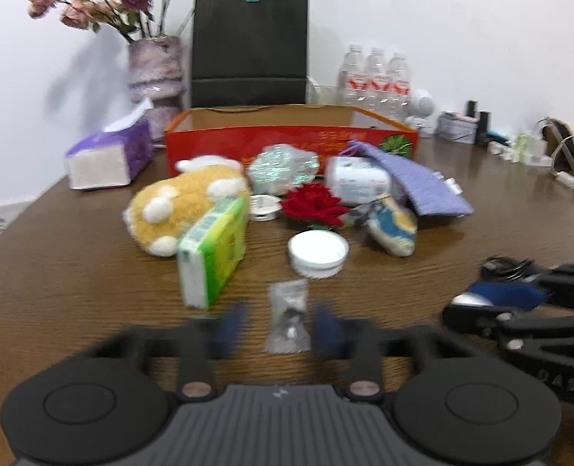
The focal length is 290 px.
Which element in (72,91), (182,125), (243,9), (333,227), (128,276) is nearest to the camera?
(128,276)

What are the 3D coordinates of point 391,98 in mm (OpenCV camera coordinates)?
(276, -353, 661)

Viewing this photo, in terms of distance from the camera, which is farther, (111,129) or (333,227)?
(111,129)

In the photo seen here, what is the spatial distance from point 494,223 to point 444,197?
0.101 m

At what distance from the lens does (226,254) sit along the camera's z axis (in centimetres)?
17.8

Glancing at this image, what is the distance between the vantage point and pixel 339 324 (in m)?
0.101

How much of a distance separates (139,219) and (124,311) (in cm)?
7.0

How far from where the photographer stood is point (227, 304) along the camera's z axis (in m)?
0.178

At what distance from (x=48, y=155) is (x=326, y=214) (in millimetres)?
892

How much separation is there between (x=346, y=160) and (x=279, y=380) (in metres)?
0.238

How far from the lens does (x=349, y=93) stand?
0.644 metres

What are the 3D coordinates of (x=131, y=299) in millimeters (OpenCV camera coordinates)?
(-108, 46, 175)

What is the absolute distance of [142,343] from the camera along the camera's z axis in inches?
2.98

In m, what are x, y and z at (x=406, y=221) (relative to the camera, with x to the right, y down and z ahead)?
(0.109, -0.010, 0.247)

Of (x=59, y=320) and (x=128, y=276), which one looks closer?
(x=59, y=320)

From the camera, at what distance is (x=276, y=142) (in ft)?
1.044

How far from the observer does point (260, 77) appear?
548 mm

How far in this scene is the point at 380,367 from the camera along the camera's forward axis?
0.069 meters

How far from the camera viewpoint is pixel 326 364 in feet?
0.467

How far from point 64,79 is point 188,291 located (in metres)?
0.821

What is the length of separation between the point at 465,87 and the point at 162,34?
2.823 ft

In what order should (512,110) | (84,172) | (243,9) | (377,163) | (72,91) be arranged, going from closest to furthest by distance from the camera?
(377,163)
(84,172)
(243,9)
(72,91)
(512,110)

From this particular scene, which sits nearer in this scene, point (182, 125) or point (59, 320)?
point (59, 320)
